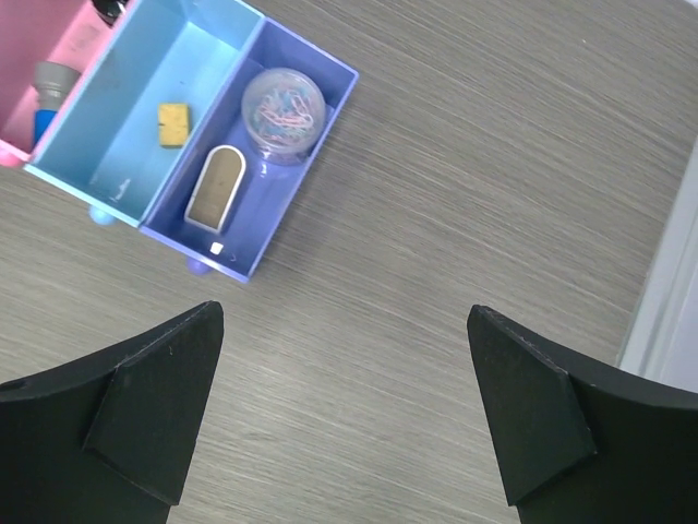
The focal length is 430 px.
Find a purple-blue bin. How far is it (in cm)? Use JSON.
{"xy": [233, 251], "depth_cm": 34.8}
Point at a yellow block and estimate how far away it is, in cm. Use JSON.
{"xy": [172, 115], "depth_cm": 32.7}
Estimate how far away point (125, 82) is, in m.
0.309
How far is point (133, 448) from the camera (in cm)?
9.0
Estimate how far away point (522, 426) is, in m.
0.102
